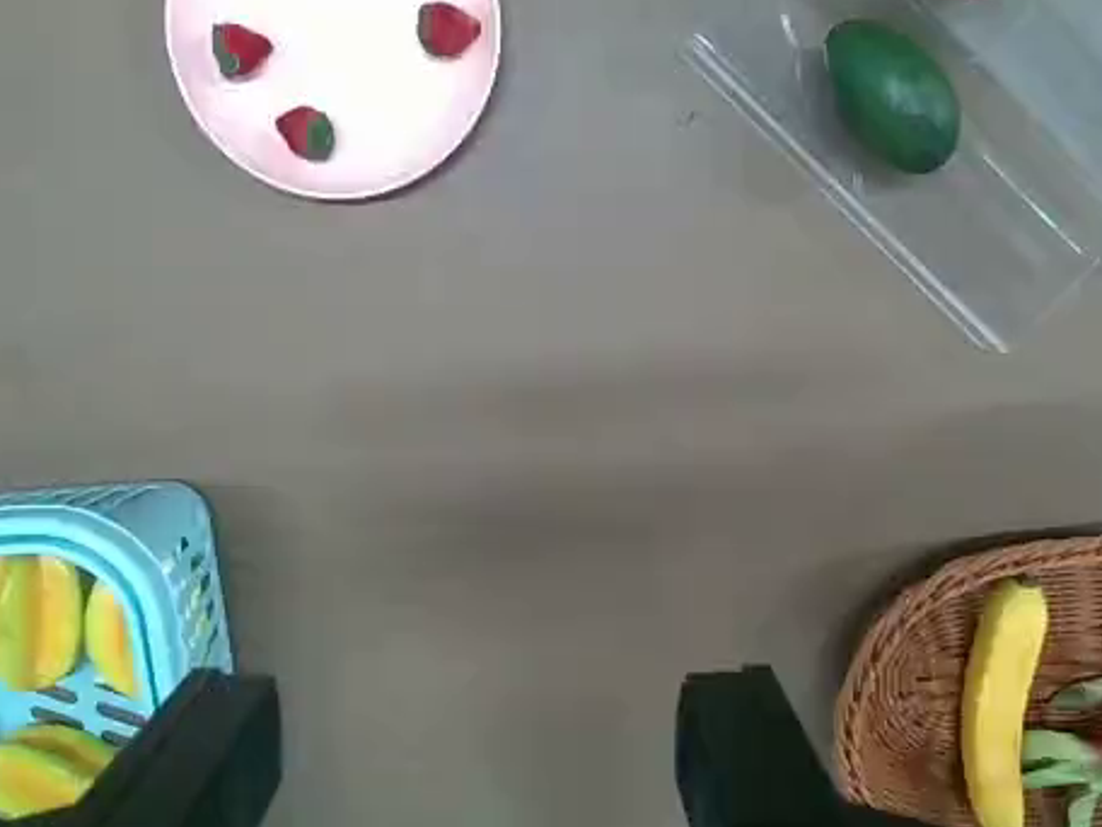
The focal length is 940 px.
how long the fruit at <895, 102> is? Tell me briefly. Lengthwise, the fruit at <895, 102> comes in at around 97 millimetres.
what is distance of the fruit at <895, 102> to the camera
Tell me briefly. The fruit at <895, 102> has a depth from the camera of 508 millimetres.
